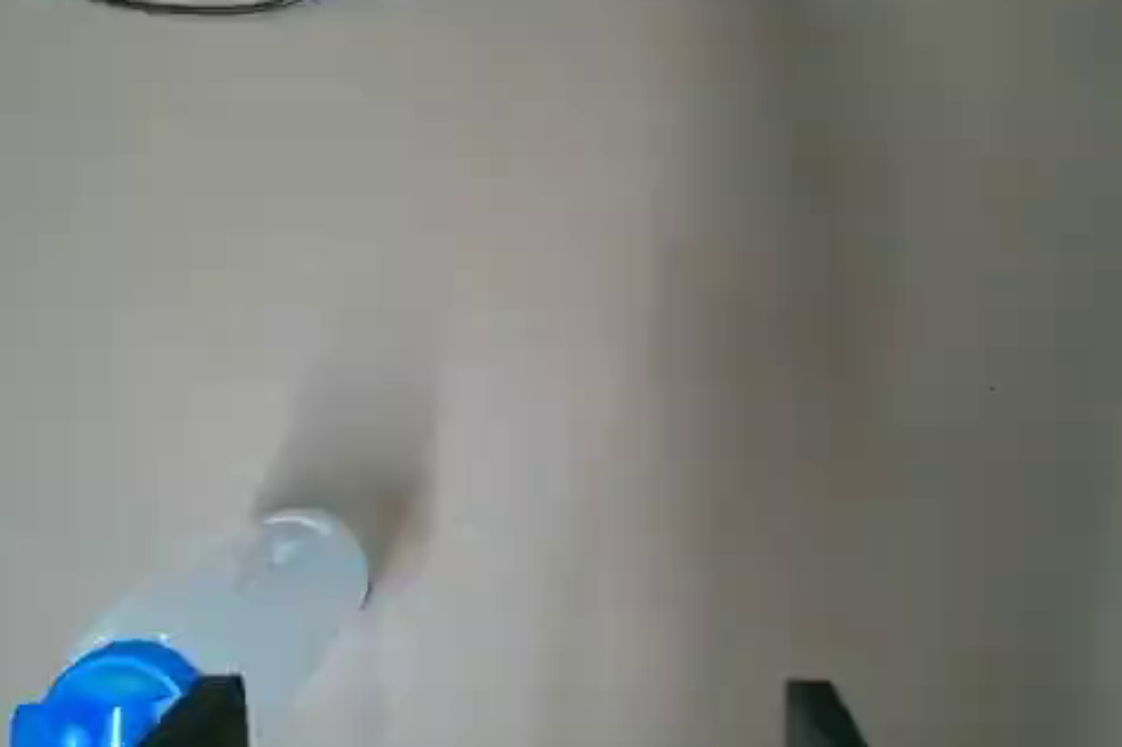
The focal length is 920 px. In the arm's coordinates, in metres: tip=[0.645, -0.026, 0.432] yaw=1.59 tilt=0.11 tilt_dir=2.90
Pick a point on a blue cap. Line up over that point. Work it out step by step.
Blue cap: pixel (71, 736)
Spot straight below the gripper: (549, 462)
Gap right in the picture ~ -0.176 m
Gap up in the picture ~ -0.080 m
Picture right, in the arm's axes = (cos(yaw), sin(yaw)) = (cos(1.59), sin(1.59)) = (-0.019, 1.000)
Picture up, in the arm's axes = (-sin(yaw), cos(yaw)) = (-1.000, -0.019)
Move = gap right * picture right + gap up * picture up = -0.176 * (-0.019, 1.000) + (-0.080) * (-1.000, -0.019) = (0.083, -0.174) m
Goal = tip + move = (0.645, -0.026) + (0.083, -0.174) = (0.728, -0.200) m
Length of the move = sqrt(0.083**2 + (-0.174)**2) = 0.193 m
Already lined up (within 0.02 m)? 0.193 >= 0.02, so no
